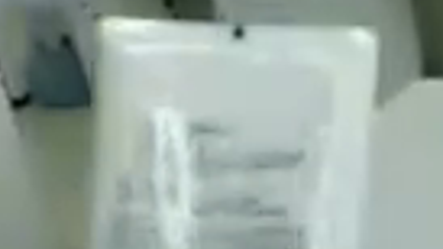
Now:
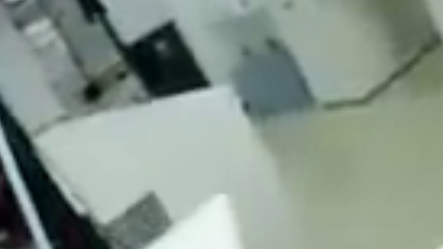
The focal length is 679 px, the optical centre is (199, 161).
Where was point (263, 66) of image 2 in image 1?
[52, 60]
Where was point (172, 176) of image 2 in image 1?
out of view
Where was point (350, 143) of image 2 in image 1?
hidden
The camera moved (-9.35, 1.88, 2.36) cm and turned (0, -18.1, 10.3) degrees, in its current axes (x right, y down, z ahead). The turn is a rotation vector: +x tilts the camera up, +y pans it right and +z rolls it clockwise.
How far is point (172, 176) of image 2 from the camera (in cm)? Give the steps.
Match in image 1: out of view, so can't triangulate
Depth by eye ≈ 205.3 cm
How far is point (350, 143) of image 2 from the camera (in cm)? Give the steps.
Match in image 1: hidden, so can't triangulate
Depth by eye ≈ 327.0 cm
